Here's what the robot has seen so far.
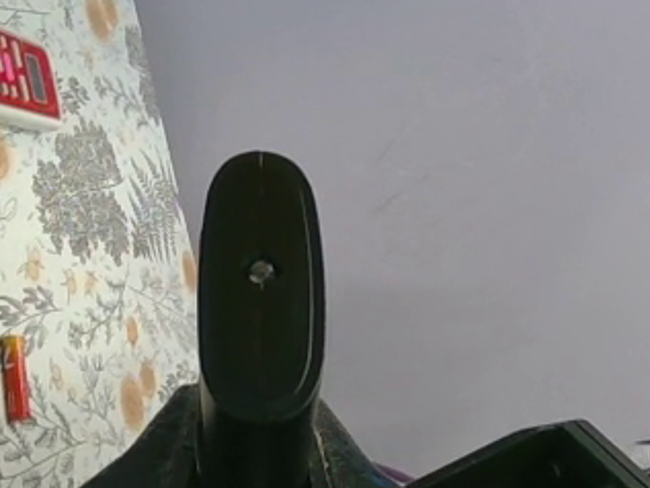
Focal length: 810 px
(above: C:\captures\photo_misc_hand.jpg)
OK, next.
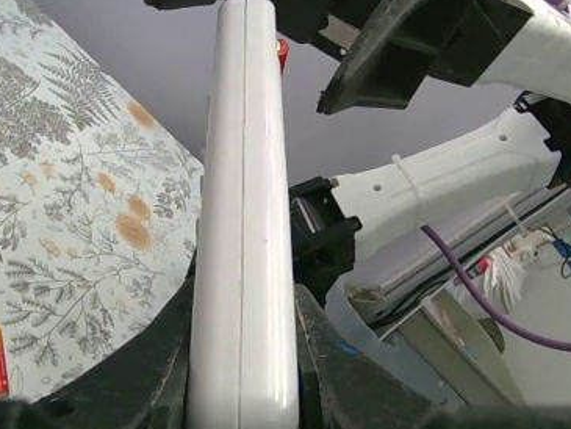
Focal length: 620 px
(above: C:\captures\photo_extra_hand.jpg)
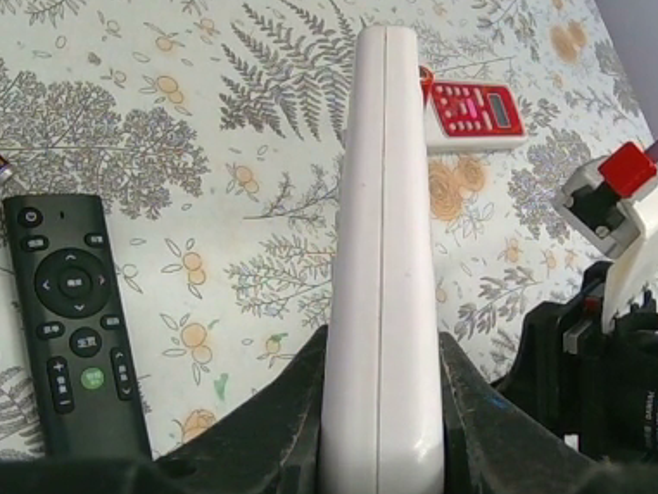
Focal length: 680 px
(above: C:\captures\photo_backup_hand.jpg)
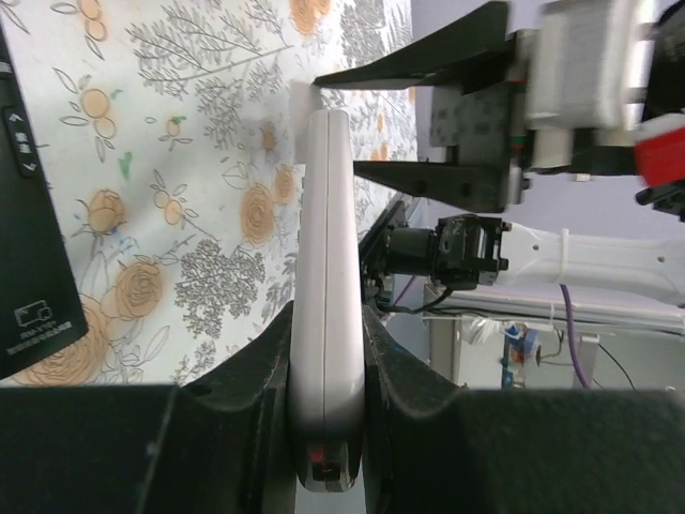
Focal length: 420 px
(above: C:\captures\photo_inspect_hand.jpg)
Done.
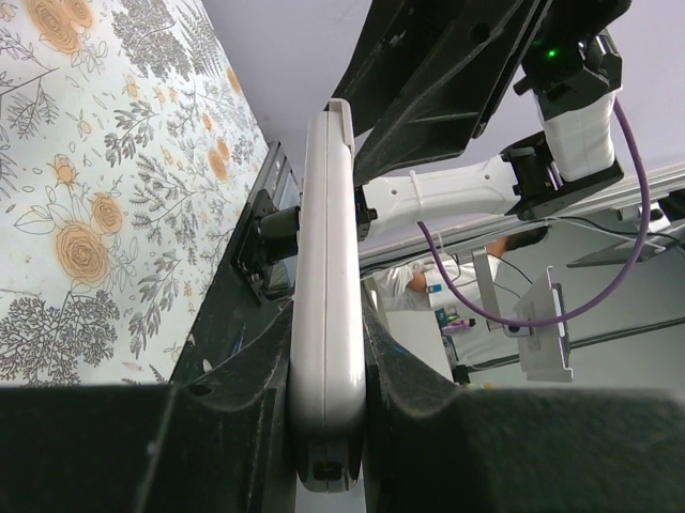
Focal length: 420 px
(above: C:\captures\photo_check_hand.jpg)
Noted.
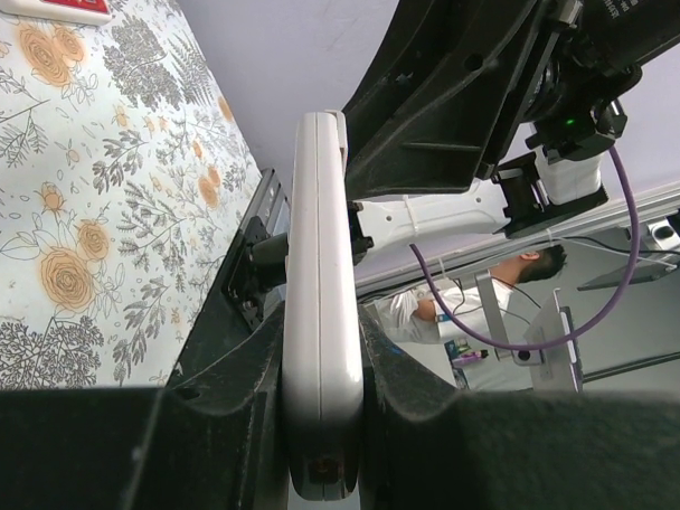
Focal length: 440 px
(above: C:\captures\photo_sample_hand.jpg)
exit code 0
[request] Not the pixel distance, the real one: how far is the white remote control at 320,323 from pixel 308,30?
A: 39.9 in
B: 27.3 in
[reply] B: 27.3 in
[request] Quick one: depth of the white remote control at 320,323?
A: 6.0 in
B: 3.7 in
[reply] B: 3.7 in
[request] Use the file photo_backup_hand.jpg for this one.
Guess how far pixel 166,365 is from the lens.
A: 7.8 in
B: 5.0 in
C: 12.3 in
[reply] C: 12.3 in
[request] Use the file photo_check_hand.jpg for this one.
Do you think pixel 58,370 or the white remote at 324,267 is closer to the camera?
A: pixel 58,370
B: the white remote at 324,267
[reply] B: the white remote at 324,267
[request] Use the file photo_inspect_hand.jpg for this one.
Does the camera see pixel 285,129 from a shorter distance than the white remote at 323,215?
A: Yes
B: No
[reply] B: No
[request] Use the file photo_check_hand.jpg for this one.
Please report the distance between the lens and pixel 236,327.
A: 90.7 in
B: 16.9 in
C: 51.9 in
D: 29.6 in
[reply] B: 16.9 in
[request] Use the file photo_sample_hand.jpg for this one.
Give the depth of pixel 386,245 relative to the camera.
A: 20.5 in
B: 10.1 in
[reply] A: 20.5 in
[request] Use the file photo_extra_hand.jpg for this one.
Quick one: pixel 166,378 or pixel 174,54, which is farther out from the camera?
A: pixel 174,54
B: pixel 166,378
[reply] A: pixel 174,54
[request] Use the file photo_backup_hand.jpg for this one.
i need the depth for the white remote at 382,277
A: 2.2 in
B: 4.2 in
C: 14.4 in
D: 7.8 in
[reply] B: 4.2 in
